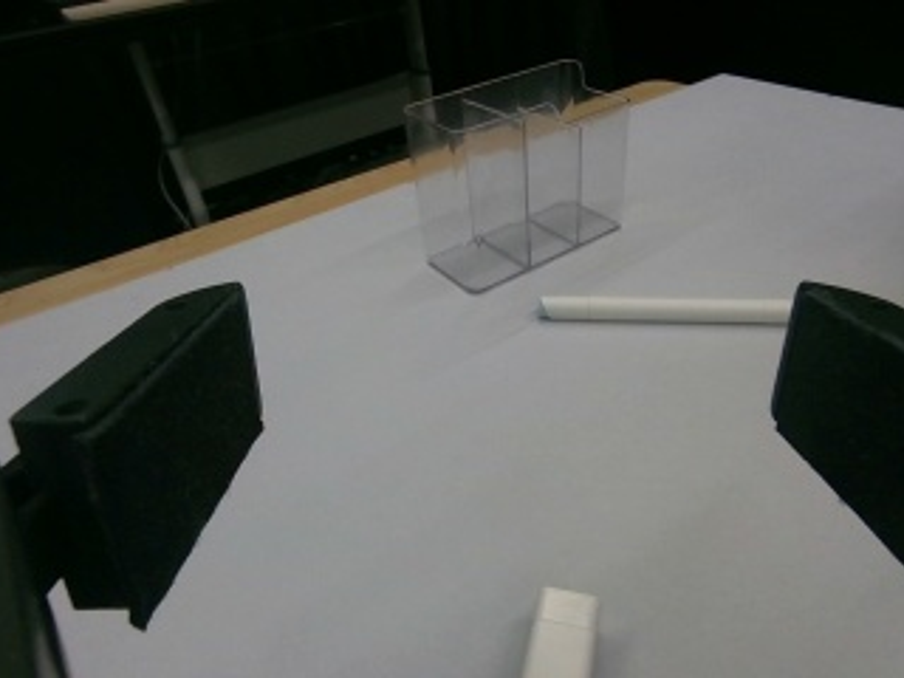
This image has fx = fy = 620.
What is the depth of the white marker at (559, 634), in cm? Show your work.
Actual size ~ 1.9 cm
Edges: (533, 632), (595, 639)
Size in the image = sqrt((595 - 533)**2 + (639 - 632)**2) = 62 px
Distance = focal length * actual size / size in the image = 620 * 1.9 / 62 = 19.0 cm
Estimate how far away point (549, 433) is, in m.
0.28
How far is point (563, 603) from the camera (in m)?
0.19
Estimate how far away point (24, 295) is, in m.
0.47
